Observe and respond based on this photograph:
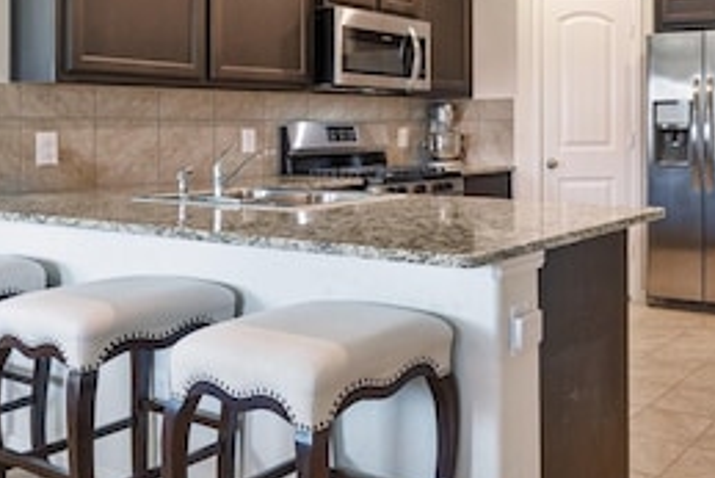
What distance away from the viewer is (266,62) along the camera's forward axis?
4033 millimetres

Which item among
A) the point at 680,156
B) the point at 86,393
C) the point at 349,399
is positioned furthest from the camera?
the point at 680,156

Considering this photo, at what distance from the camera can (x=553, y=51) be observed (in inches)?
199

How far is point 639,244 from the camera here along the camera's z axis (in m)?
5.23

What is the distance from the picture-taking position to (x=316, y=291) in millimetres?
2290

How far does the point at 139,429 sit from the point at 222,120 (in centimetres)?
202

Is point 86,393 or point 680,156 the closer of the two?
point 86,393

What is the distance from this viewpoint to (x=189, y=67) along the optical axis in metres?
3.71

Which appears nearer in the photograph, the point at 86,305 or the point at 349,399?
the point at 349,399

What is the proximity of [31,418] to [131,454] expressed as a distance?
1.20ft

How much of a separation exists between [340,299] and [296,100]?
2.60m

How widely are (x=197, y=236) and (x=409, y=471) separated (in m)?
0.77

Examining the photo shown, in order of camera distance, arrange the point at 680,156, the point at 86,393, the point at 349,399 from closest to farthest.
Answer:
the point at 349,399, the point at 86,393, the point at 680,156

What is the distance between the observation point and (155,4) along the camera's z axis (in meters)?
3.55

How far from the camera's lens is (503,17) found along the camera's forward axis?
16.7 feet

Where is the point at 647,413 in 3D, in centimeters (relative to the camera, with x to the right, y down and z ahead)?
(112, 67, 323)

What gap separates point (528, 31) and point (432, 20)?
2.00 feet

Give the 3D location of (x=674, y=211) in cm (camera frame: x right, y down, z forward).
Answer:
(185, -15, 476)

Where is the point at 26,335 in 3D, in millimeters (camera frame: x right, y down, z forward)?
(-757, 212, 2319)

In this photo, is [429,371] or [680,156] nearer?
[429,371]

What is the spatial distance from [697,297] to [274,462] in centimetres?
315

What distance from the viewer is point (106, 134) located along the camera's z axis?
381 centimetres

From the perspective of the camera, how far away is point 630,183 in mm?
5178
